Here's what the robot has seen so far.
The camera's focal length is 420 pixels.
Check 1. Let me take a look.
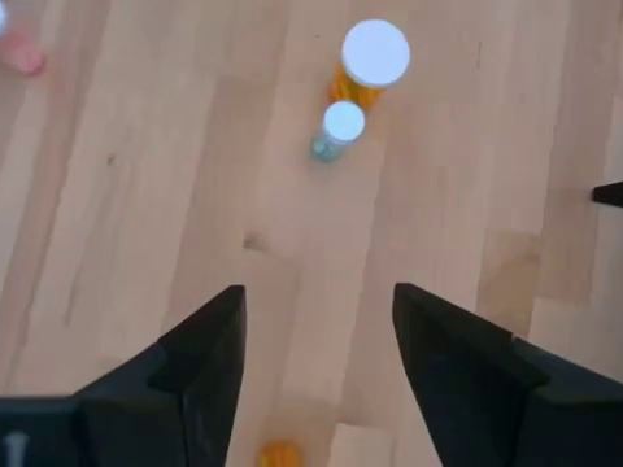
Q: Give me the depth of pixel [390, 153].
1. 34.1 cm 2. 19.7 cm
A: 1. 34.1 cm
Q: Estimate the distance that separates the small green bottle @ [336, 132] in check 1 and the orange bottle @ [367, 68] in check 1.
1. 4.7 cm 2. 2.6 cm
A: 1. 4.7 cm
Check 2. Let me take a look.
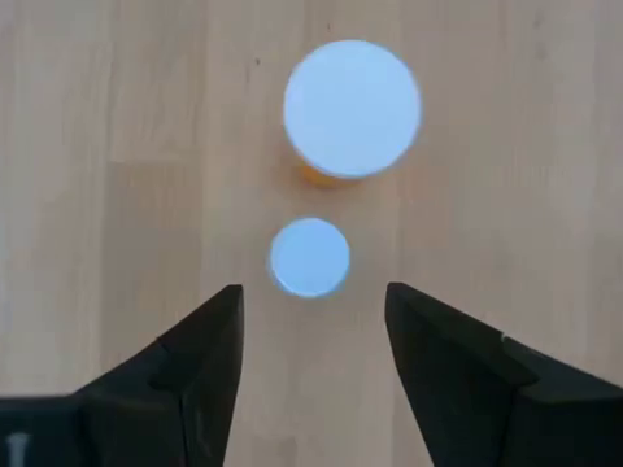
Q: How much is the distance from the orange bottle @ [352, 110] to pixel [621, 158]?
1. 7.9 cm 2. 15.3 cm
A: 2. 15.3 cm
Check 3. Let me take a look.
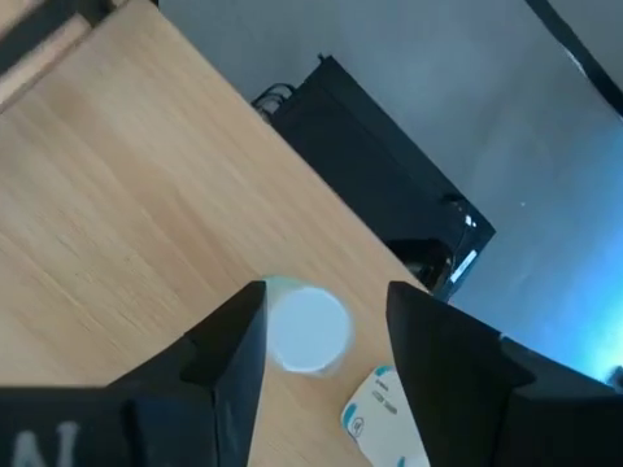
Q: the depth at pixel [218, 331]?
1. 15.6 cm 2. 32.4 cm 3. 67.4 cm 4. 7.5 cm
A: 4. 7.5 cm
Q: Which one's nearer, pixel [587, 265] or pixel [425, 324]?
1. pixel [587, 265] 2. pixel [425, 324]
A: 2. pixel [425, 324]
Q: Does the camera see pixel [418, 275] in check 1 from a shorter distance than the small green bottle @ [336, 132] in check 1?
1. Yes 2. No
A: 2. No
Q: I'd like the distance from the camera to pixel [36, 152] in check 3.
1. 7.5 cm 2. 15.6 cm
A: 2. 15.6 cm
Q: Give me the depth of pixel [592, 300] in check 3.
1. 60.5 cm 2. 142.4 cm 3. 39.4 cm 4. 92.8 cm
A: 2. 142.4 cm
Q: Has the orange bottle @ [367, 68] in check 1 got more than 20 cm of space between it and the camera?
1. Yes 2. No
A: 1. Yes
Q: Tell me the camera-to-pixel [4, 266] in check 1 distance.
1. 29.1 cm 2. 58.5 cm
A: 1. 29.1 cm
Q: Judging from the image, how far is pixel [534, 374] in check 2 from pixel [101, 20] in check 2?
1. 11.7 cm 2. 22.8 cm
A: 2. 22.8 cm
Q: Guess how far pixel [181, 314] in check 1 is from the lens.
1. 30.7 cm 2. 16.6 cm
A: 1. 30.7 cm
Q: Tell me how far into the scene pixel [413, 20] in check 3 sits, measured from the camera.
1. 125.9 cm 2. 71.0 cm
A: 1. 125.9 cm
